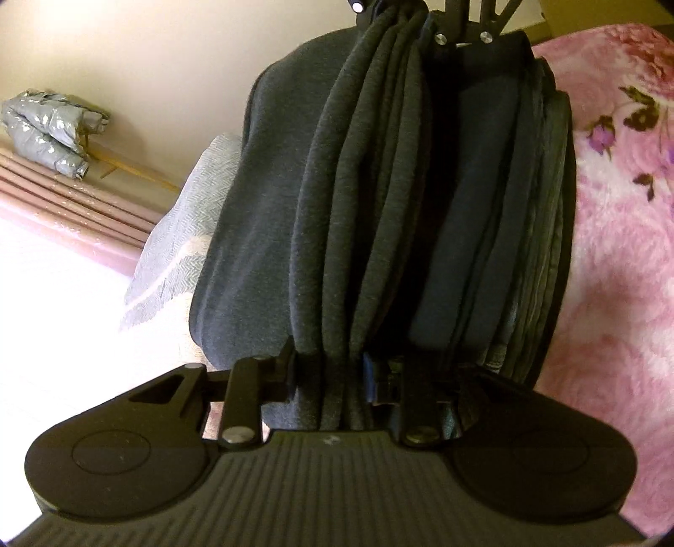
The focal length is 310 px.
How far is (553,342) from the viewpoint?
19.3 centimetres

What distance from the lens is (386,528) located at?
0.120ft

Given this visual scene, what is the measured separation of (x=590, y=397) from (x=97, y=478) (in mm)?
267

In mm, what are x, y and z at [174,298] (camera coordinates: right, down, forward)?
(-245, 44, 456)

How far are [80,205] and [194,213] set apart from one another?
4.300 feet

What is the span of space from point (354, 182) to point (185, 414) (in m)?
0.092

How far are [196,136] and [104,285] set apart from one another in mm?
902

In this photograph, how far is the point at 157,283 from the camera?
19.37 inches

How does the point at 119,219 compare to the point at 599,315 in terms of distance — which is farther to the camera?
the point at 119,219

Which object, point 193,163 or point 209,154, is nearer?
point 209,154

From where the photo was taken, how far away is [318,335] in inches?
4.49

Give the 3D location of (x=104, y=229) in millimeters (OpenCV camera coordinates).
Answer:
(-1174, -215, 1333)

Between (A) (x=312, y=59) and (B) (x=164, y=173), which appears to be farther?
(B) (x=164, y=173)

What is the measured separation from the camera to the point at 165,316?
0.446 meters

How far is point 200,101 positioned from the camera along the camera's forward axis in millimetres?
1254

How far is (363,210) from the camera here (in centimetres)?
11.5

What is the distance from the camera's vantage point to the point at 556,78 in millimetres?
231
